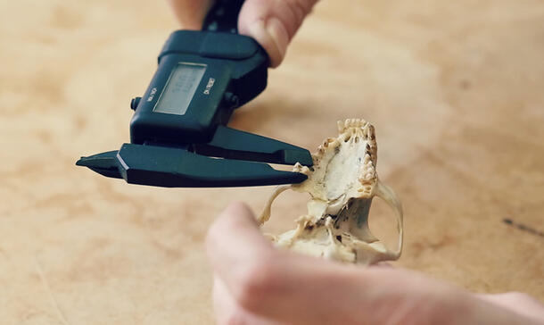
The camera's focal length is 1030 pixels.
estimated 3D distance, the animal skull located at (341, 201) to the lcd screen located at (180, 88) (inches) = 3.1
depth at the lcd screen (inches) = 14.3
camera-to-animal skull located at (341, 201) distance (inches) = 12.7
